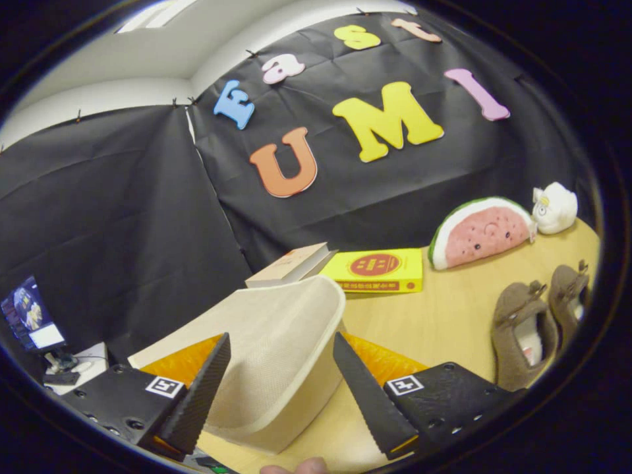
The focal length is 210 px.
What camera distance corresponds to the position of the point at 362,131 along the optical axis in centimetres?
71.5

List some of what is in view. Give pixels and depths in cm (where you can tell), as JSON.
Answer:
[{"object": "small lit screen", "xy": [31, 316]}, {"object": "watermelon-slice cushion", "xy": [480, 234]}, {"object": "pale wooden table", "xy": [440, 316], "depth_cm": 31.4}, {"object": "yellow book", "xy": [381, 269], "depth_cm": 50.4}, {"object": "small white plush toy", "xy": [554, 208]}, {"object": "paler book", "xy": [292, 264], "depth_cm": 63.5}]

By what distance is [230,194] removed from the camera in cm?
104.5

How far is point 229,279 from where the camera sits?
1042 mm

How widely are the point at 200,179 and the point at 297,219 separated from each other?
2.037 feet

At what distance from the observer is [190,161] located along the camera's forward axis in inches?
38.54

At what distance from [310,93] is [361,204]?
60.8 centimetres

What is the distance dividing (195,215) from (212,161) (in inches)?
14.24

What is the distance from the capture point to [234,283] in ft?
3.481

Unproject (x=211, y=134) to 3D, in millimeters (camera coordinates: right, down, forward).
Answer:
(-576, -687, 981)

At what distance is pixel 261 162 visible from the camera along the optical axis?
944 mm

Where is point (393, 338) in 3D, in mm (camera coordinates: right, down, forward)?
(140, 197, 310)

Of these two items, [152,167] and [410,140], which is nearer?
[410,140]

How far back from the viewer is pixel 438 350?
23.3 cm

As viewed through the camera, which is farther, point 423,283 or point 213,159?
point 213,159

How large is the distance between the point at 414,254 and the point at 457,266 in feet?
0.428

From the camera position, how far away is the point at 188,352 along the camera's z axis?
0.096 m

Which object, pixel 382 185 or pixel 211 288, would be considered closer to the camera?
pixel 382 185
